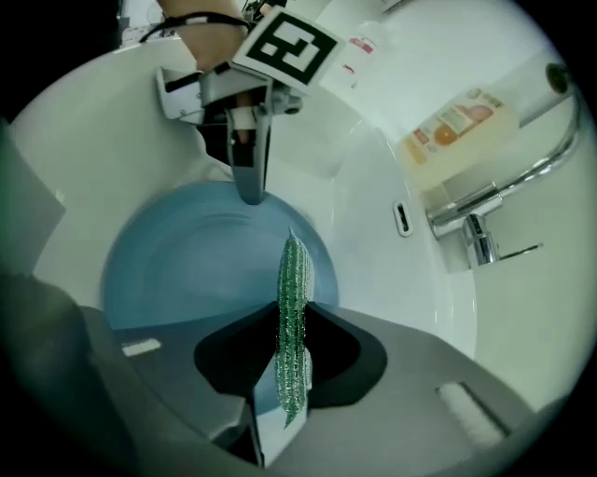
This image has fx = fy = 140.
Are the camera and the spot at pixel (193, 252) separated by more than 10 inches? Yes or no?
no
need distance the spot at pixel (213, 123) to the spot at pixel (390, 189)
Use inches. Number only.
9
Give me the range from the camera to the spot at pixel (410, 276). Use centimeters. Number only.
13
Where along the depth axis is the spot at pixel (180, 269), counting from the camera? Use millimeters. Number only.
123
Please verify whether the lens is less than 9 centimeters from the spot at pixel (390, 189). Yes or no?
no
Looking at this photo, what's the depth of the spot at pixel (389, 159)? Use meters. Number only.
0.20
